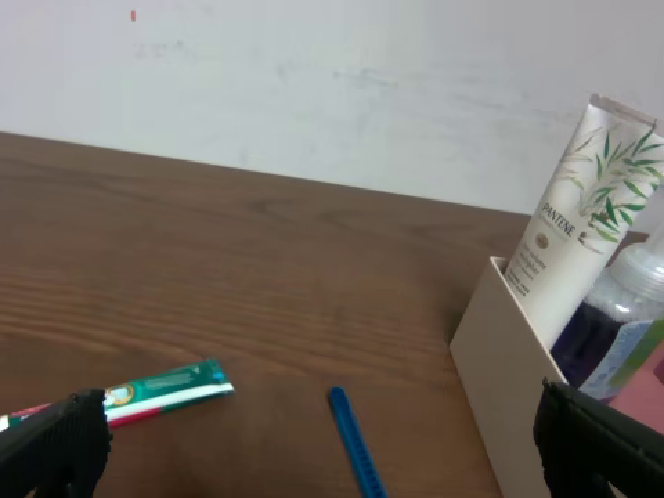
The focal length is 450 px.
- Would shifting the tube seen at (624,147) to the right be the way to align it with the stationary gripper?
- No.
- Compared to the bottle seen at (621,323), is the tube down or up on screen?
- Up.
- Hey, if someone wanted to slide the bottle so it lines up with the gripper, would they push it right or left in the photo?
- Left.
